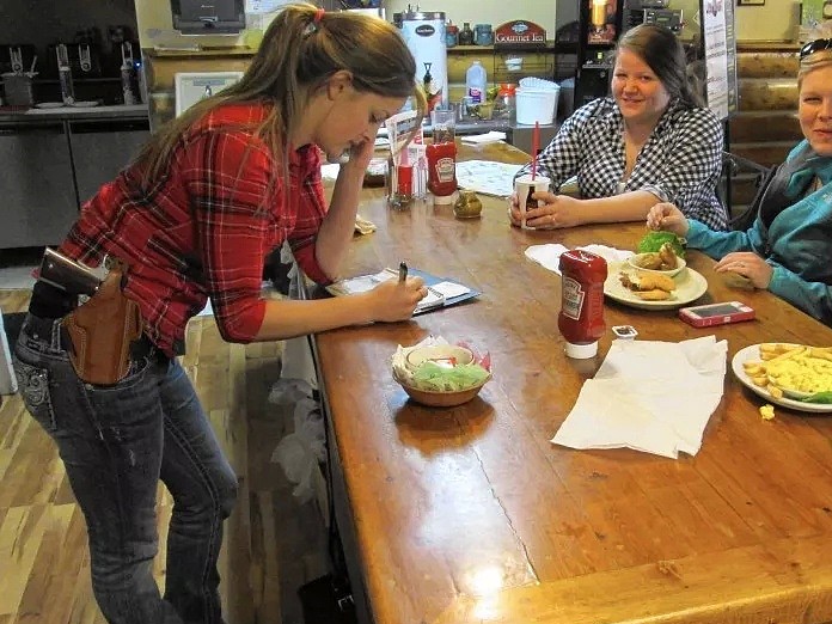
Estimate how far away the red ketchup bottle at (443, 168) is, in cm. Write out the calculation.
Edges: (441, 141), (442, 204)
True size ≈ 18.7 cm
Apparent size = √((442 - 441)² + (204 - 141)²) = 63 px
Focal length ≈ 860 px
Depth = focal length · true size / apparent size = 860 · 18.7 / 63 = 255.3 cm
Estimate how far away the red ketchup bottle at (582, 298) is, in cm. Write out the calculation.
Edges: (583, 249), (581, 360)
True size ≈ 18.9 cm
Apparent size = √((583 - 581)² + (360 - 249)²) = 111 px
Depth = focal length · true size / apparent size = 860 · 18.9 / 111 = 146.4 cm
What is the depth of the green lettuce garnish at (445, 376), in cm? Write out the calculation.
Edges: (411, 375), (488, 379)
True size ≈ 11.8 cm
Apparent size = √((488 - 411)² + (379 - 375)²) = 77 px
Depth = focal length · true size / apparent size = 860 · 11.8 / 77 = 131.8 cm
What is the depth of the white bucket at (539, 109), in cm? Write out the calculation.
Edges: (515, 106), (556, 106)
True size ≈ 22.8 cm
Apparent size = 556 - 515 = 41 px
Depth = focal length · true size / apparent size = 860 · 22.8 / 41 = 478.2 cm
